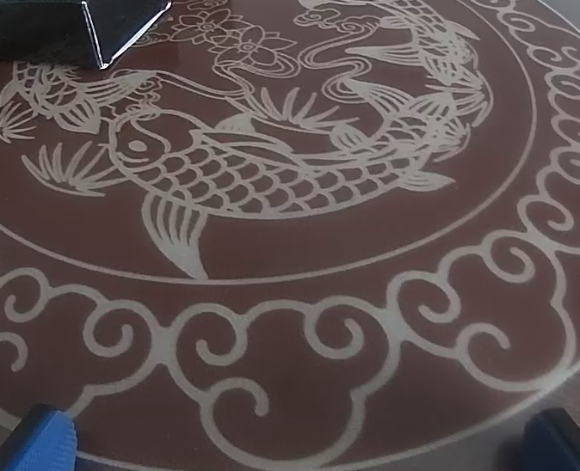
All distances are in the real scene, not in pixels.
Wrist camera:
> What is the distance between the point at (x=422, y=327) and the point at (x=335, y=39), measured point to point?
Approximately 138 millimeters
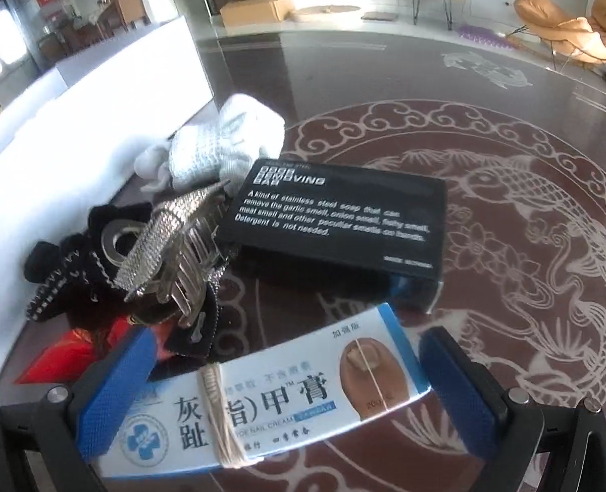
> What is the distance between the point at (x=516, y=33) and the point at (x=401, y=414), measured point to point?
Approximately 2410 millimeters
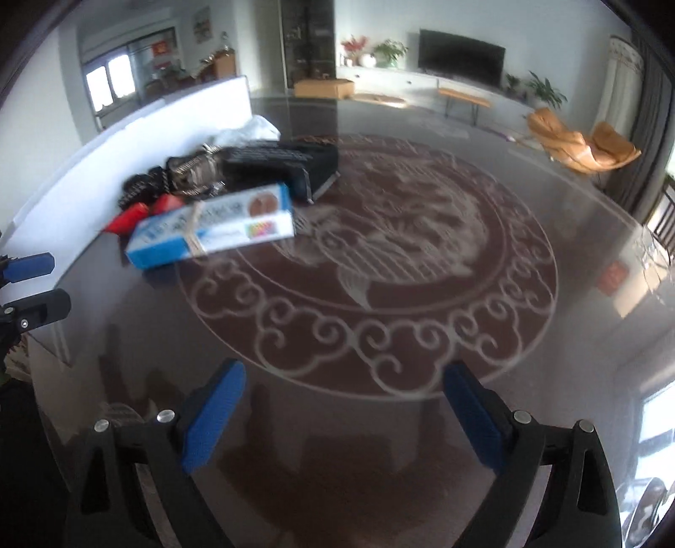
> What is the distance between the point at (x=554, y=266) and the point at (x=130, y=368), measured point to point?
Approximately 335 millimeters
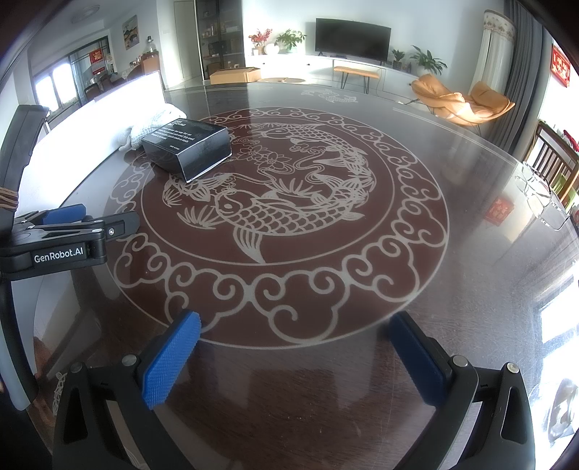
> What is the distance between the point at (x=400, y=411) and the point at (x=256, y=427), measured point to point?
Approximately 73 millimeters
